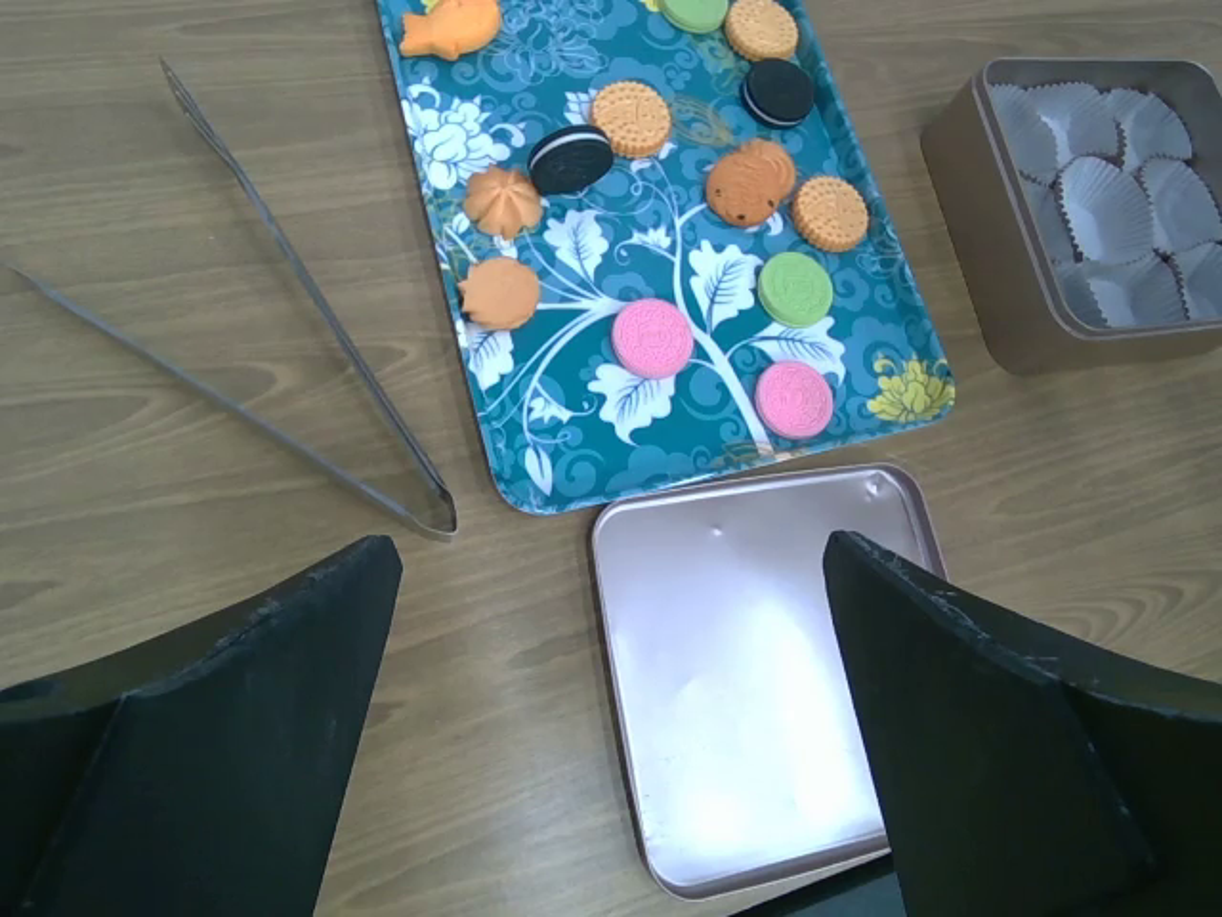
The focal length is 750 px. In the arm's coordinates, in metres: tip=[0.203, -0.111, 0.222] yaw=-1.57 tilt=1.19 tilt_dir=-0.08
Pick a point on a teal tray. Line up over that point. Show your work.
Teal tray: pixel (579, 430)
Where the gripper would land: (526, 636)
Offset right in the image: about 0.024 m
Offset up in the image: about 0.102 m
Image right, in the arm's axes = (cos(yaw), sin(yaw)) = (cos(-1.57), sin(-1.57)) = (0.001, -1.000)
Image up, in the arm's axes = (-sin(yaw), cos(yaw)) = (1.000, 0.001)
Move = offset right * image right + offset up * image up = 0.024 * (0.001, -1.000) + 0.102 * (1.000, 0.001) = (0.102, -0.024) m
Goal = tip + move = (0.203, -0.111) + (0.102, -0.024) = (0.305, -0.135) m
Length of the move = sqrt(0.102^2 + (-0.024)^2) = 0.105 m
Already lined up (within 0.02 m)? 0.105 >= 0.02, so no
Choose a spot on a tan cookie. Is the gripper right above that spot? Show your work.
Tan cookie: pixel (499, 287)
Where the gripper would land: (526, 636)
Offset right in the image: about -0.020 m
Offset up in the image: about 0.171 m
Image right, in the arm's axes = (cos(yaw), sin(yaw)) = (cos(-1.57), sin(-1.57)) = (0.001, -1.000)
Image up, in the arm's axes = (-sin(yaw), cos(yaw)) = (1.000, 0.001)
Move = offset right * image right + offset up * image up = -0.020 * (0.001, -1.000) + 0.171 * (1.000, 0.001) = (0.171, 0.020) m
Goal = tip + move = (0.203, -0.111) + (0.171, 0.020) = (0.374, -0.091) m
Length of the move = sqrt(0.171^2 + 0.020^2) = 0.172 m
Lined up (within 0.02 m)? 0.172 >= 0.02, so no
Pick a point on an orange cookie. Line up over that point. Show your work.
Orange cookie: pixel (631, 113)
Where the gripper would land: (526, 636)
Offset right in the image: about 0.050 m
Offset up in the image: about 0.292 m
Image right, in the arm's axes = (cos(yaw), sin(yaw)) = (cos(-1.57), sin(-1.57)) = (0.001, -1.000)
Image up, in the arm's axes = (-sin(yaw), cos(yaw)) = (1.000, 0.001)
Move = offset right * image right + offset up * image up = 0.050 * (0.001, -1.000) + 0.292 * (1.000, 0.001) = (0.292, -0.050) m
Goal = tip + move = (0.203, -0.111) + (0.292, -0.050) = (0.495, -0.161) m
Length of the move = sqrt(0.292^2 + (-0.050)^2) = 0.296 m
Already lined up (within 0.02 m)? 0.296 >= 0.02, so no
